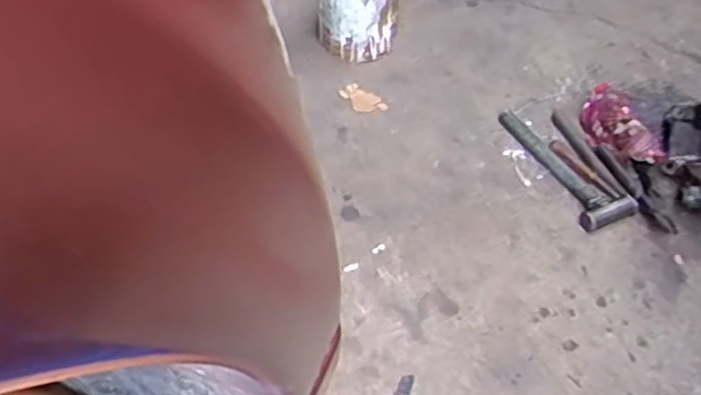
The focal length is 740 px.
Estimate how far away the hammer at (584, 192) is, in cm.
127.7
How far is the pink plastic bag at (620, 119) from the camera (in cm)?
127.9
